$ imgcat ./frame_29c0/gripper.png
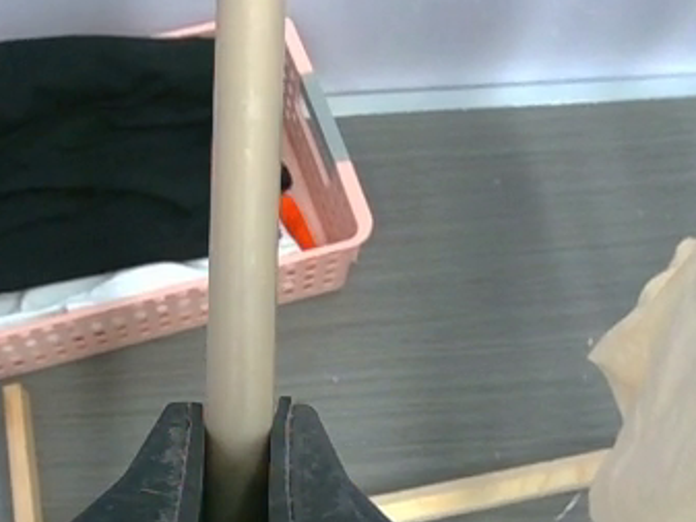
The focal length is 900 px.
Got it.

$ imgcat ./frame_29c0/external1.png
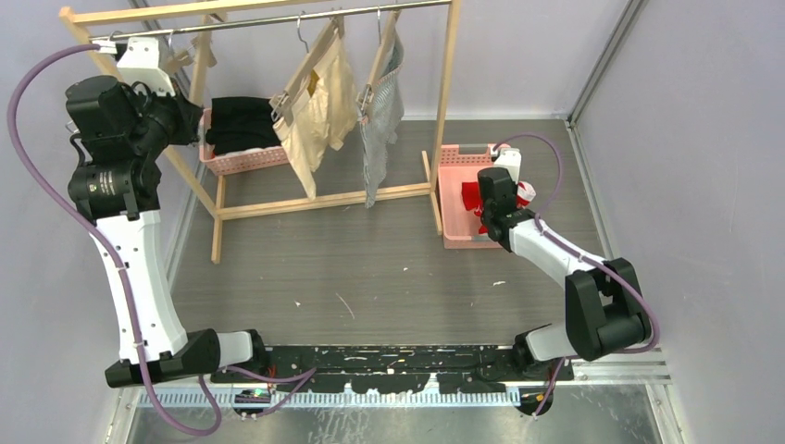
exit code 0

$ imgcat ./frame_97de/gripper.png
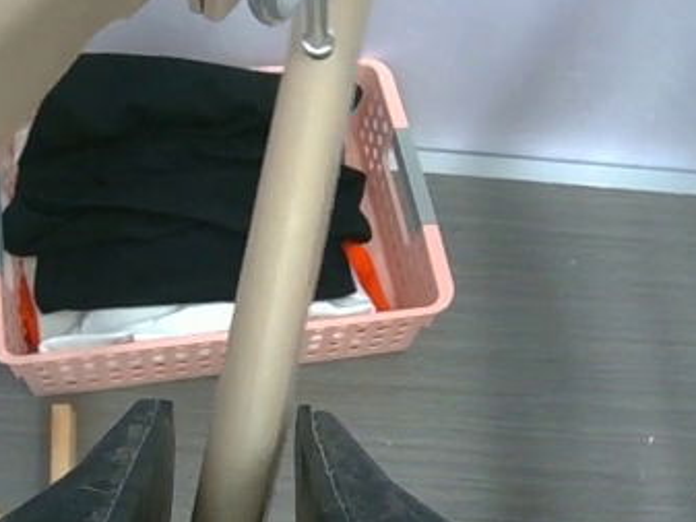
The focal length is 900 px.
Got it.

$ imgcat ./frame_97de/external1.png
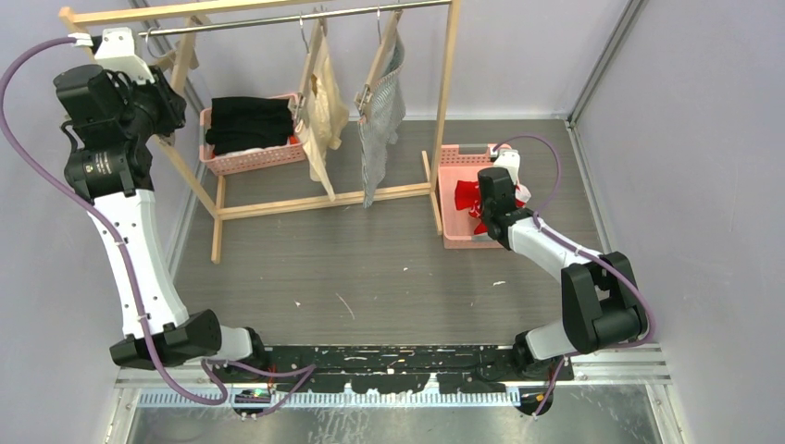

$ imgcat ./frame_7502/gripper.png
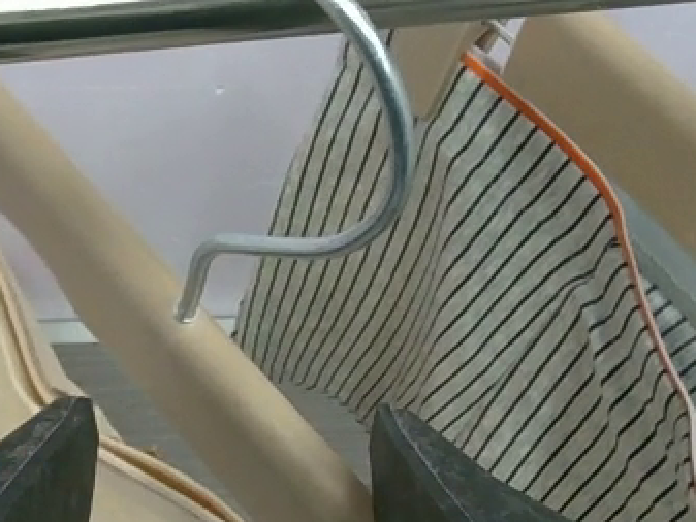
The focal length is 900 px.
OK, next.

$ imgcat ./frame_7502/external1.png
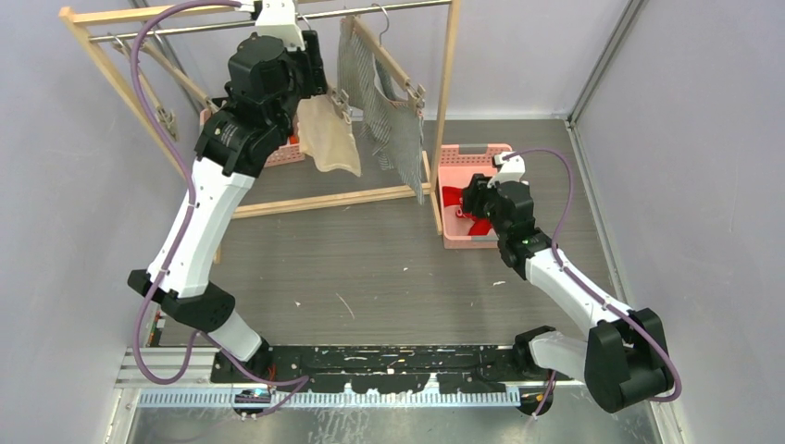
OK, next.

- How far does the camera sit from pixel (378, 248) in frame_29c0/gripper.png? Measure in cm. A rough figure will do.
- 69 centimetres
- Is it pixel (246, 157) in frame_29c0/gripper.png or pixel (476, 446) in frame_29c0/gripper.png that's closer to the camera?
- pixel (246, 157) in frame_29c0/gripper.png
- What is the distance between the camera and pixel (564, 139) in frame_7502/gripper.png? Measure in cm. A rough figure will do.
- 22 centimetres
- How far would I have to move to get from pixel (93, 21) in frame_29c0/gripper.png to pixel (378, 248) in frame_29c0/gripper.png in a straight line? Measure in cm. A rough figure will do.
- 27 centimetres
